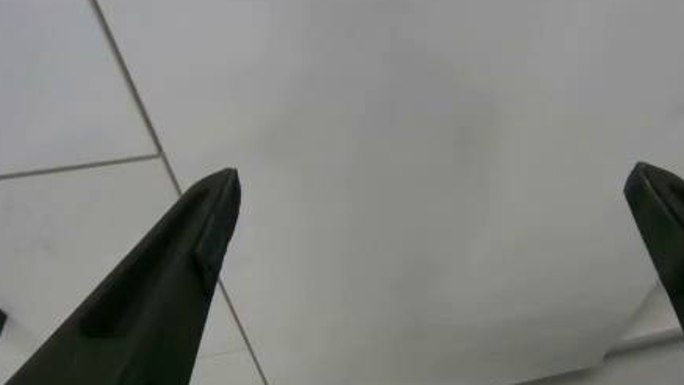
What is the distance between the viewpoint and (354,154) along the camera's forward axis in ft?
0.908

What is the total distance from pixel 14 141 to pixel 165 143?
2.44 inches

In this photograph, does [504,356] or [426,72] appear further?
[504,356]

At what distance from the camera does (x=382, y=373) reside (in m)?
0.488

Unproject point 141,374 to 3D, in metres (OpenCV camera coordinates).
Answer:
(-0.030, 0.028, 0.081)

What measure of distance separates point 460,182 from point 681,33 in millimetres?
137

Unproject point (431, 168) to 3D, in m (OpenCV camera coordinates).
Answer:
(0.051, -0.013, 0.292)

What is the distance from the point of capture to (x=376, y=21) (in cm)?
22.2

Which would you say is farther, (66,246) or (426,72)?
(66,246)

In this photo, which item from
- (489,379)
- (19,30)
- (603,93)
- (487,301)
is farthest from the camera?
(489,379)

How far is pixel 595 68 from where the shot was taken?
254 millimetres

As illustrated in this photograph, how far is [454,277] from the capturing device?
38.2 centimetres

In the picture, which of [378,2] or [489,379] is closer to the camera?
[378,2]

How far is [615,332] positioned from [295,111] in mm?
454

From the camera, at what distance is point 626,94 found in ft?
0.888

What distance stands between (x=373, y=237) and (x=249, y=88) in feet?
0.440

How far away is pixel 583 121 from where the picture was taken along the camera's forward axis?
0.919 ft

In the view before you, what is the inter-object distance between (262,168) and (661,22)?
211 mm

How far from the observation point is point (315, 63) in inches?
9.23

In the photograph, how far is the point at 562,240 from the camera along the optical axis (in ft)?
1.201

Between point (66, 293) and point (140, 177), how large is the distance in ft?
0.372

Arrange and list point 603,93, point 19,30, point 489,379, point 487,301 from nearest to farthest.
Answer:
point 19,30, point 603,93, point 487,301, point 489,379

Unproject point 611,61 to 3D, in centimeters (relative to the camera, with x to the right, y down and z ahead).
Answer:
(13.6, -6.6, 25.2)
